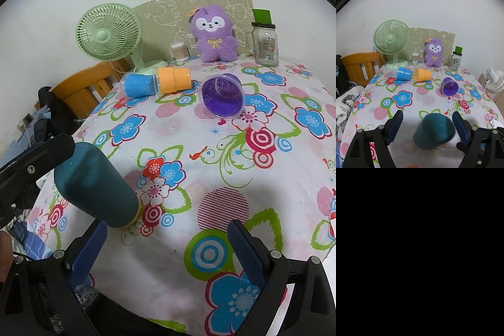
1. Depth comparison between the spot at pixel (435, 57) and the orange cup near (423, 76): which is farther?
Looking at the spot at pixel (435, 57) and the orange cup near (423, 76), the one further back is the spot at pixel (435, 57).
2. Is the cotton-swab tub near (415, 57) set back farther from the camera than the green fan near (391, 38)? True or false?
true
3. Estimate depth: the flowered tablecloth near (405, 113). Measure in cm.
In this image, the depth of the flowered tablecloth near (405, 113) is roughly 25.5 cm.
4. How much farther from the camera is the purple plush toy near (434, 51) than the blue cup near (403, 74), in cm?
Taking the blue cup near (403, 74) as the reference, the purple plush toy near (434, 51) is farther away by 15.3 cm.
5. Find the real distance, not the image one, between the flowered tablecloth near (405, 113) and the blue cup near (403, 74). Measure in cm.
Taking depth into account, the flowered tablecloth near (405, 113) and the blue cup near (403, 74) are 19.6 cm apart.
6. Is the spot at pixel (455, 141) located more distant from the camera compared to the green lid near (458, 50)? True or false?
false
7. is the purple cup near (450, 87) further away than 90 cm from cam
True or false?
false
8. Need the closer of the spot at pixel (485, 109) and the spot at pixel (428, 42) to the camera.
Out of the spot at pixel (485, 109) and the spot at pixel (428, 42), closest to the camera is the spot at pixel (485, 109).
